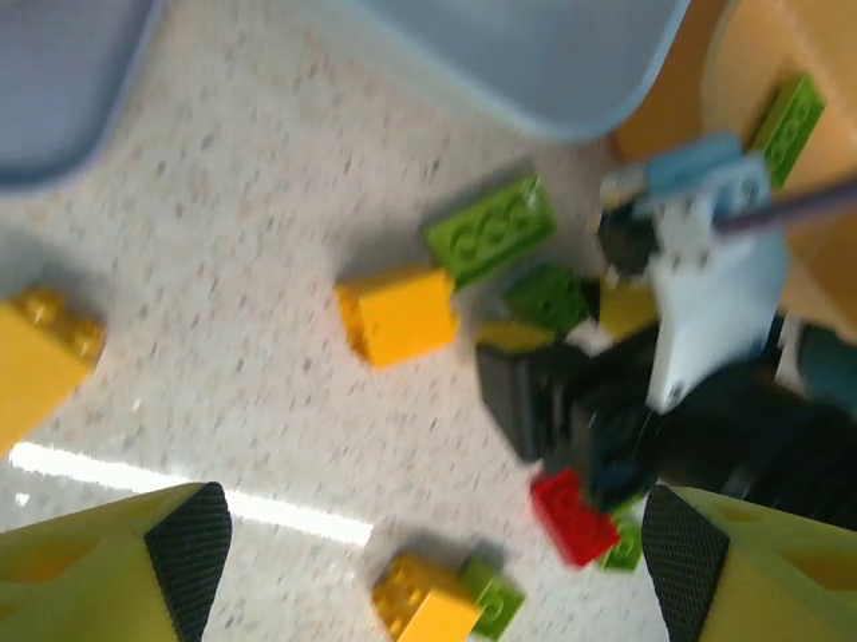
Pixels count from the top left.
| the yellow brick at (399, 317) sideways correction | Left: 1.5 centimetres. |
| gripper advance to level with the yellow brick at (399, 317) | 11.6 centimetres. |
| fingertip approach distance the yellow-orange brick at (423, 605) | 8.8 centimetres. |
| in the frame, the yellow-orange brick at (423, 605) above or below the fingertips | Below. |
